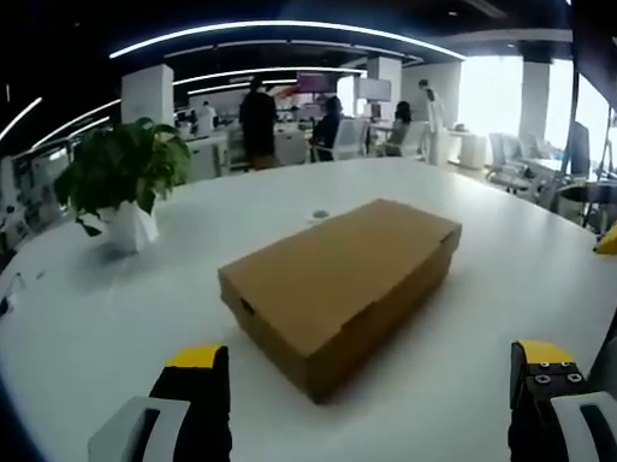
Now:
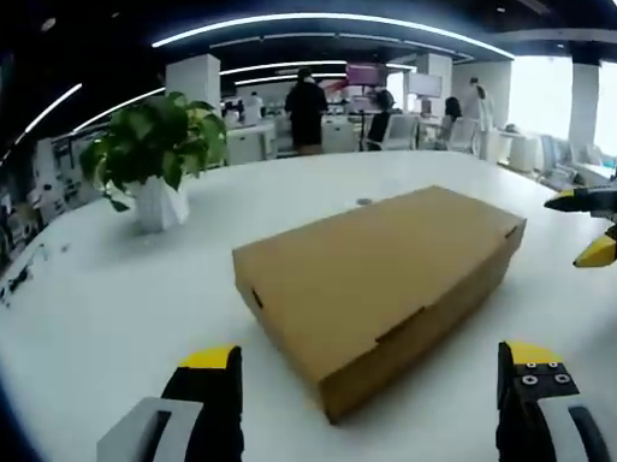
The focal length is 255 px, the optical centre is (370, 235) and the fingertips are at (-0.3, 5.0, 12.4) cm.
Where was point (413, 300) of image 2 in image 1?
[367, 295]
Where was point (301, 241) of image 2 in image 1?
[276, 257]
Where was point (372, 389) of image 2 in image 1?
[345, 369]
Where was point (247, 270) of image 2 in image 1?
[233, 284]
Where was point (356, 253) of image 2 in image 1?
[320, 265]
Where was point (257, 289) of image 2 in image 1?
[247, 298]
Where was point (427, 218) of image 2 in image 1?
[374, 231]
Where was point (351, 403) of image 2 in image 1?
[330, 383]
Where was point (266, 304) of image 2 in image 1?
[256, 309]
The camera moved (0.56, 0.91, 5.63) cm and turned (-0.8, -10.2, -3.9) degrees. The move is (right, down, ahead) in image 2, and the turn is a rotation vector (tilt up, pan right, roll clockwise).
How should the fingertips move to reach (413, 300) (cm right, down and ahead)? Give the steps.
Match in image 1: (367, 295)
Lens distortion: small
Corrected for the turn = (367, 295) rotated by (0.8, 10.2, 3.9) degrees = (409, 293)
Parallax in y = 293 - 300 = -7 px, too small to triangulate
Depth: about 16.1 cm
Right of the camera: about 2.8 cm
Down from the camera: about 4.3 cm
From the fingertips = (right, down, depth) - fingertips = (2.8, 4.3, 16.1) - (-0.3, 5.0, 12.4) = (3.1, -0.7, 3.7) cm
If I closed now, would that point be between the fingertips? no
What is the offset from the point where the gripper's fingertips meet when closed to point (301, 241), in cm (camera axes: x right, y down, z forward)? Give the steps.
Match in image 1: (276, 257)
Lens distortion: too large to triangulate
Depth: about 22.2 cm
Right of the camera: about -6.2 cm
Down from the camera: about 0.5 cm
From the fingertips = (right, down, depth) - fingertips = (-6.2, 0.5, 22.2) - (-0.3, 5.0, 12.4) = (-5.9, -4.5, 9.8) cm
If I closed now, would that point be between the fingertips? no
